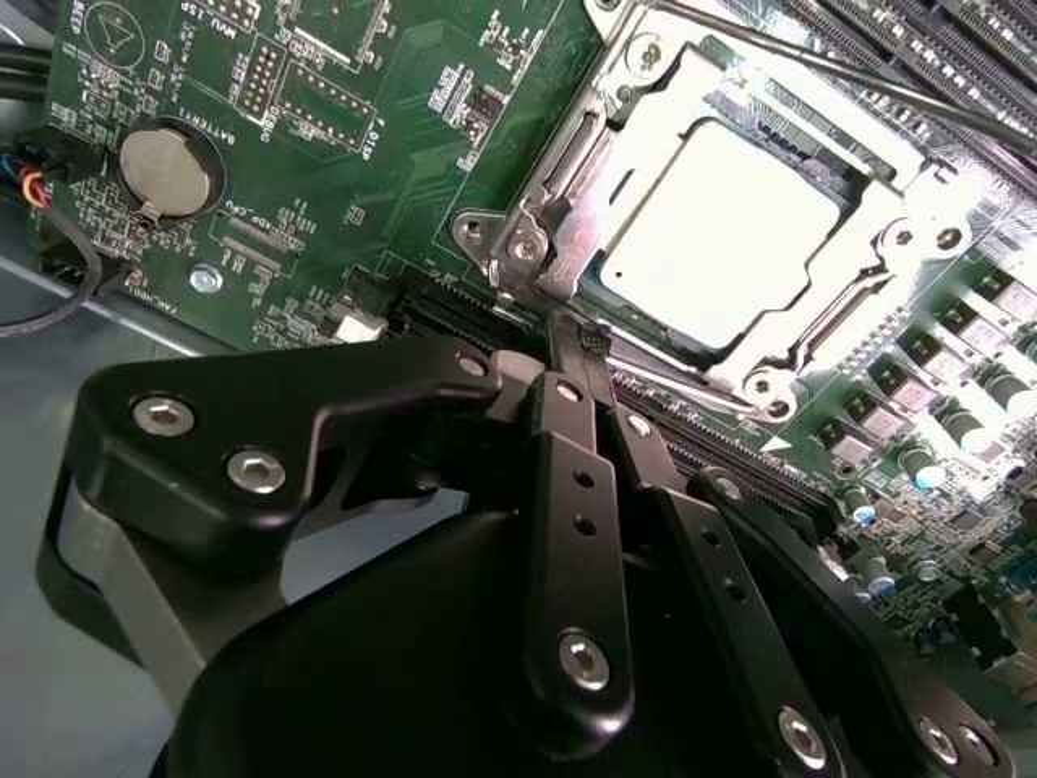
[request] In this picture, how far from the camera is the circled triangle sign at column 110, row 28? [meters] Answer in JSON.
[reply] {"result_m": 0.133}
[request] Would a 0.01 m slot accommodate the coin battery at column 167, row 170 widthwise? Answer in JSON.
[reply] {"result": false}
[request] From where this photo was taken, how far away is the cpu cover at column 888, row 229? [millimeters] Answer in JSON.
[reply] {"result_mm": 139}
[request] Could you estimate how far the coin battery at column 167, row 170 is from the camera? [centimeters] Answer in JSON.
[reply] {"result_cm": 14.2}
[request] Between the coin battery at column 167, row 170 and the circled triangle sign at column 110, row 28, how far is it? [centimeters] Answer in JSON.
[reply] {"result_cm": 2.9}
